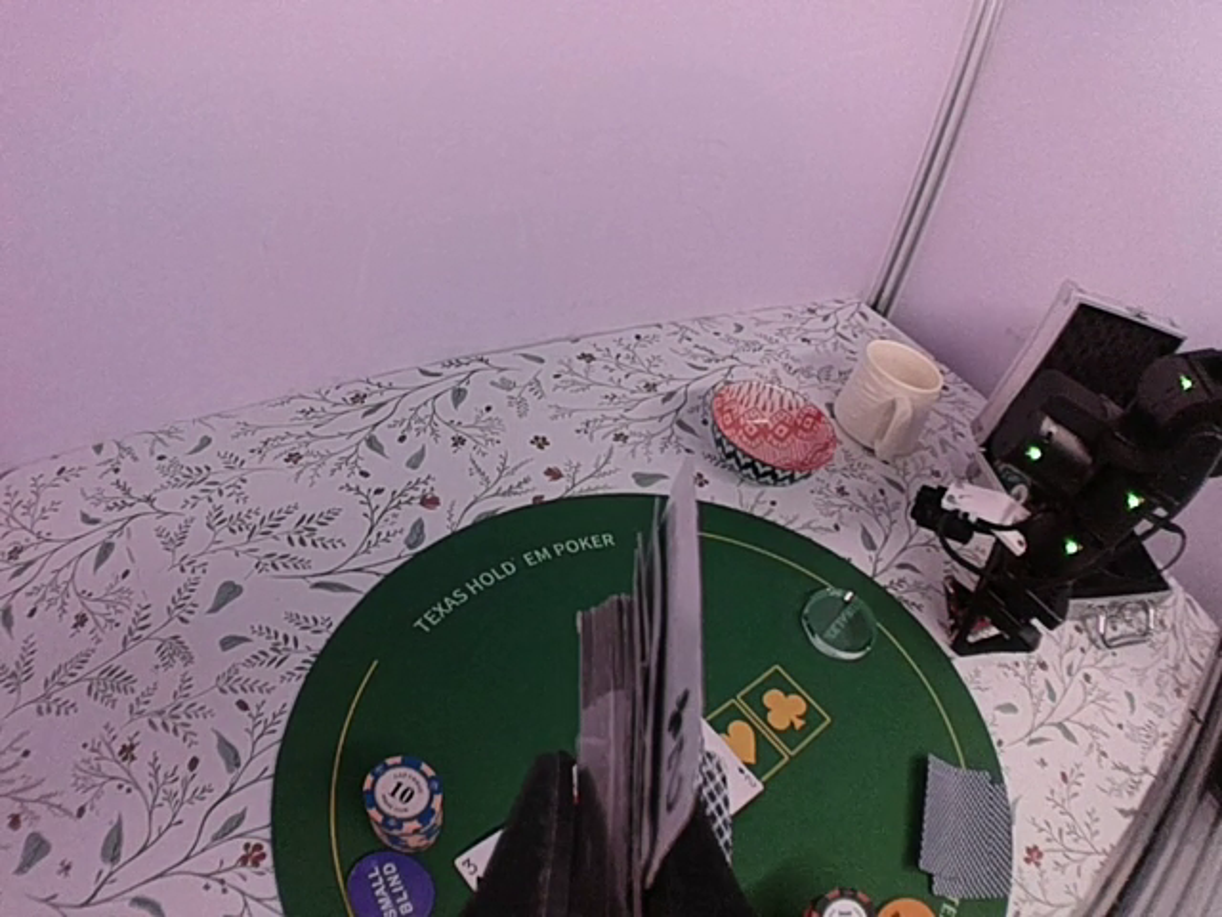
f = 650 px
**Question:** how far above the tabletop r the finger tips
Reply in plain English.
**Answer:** The drop is 27.5 cm.

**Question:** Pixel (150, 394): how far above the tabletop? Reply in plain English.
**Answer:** Its height is 3.6 cm.

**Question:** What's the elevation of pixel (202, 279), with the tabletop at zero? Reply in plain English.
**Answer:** It's 13.2 cm up.

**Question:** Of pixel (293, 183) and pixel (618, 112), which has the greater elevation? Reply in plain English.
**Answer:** It's pixel (618, 112).

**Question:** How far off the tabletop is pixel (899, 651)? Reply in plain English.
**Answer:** It's 0.0 cm up.

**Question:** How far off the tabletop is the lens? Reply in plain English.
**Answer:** It's 37.5 cm up.

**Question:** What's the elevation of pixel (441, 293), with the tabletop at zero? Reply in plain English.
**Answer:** It's 7.6 cm up.

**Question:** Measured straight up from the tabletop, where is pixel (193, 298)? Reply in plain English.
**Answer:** It's 11.7 cm up.

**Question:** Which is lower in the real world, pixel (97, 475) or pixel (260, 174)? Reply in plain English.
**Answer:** It's pixel (97, 475).

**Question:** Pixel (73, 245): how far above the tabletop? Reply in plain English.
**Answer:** Its height is 18.6 cm.

